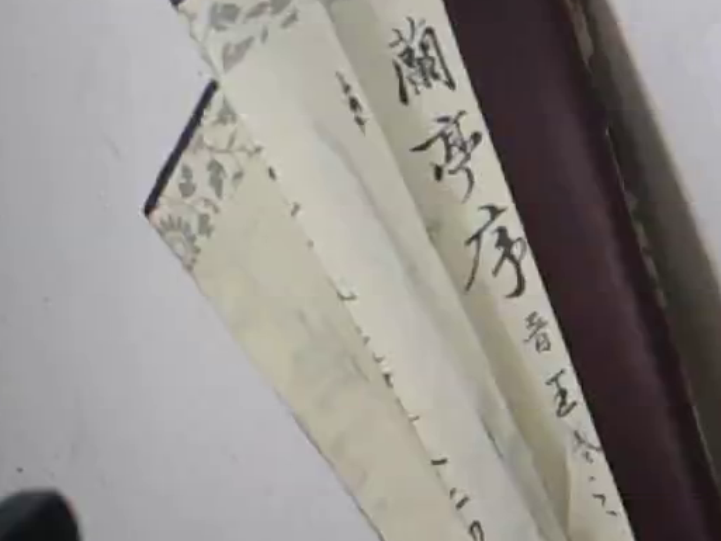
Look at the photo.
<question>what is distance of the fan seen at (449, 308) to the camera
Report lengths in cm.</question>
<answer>23.5 centimeters.</answer>
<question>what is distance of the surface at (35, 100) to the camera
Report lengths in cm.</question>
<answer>40.3 centimeters.</answer>
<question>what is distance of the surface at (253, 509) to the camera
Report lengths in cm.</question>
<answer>32.0 centimeters.</answer>
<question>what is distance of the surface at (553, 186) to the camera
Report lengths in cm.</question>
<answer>21.9 centimeters.</answer>
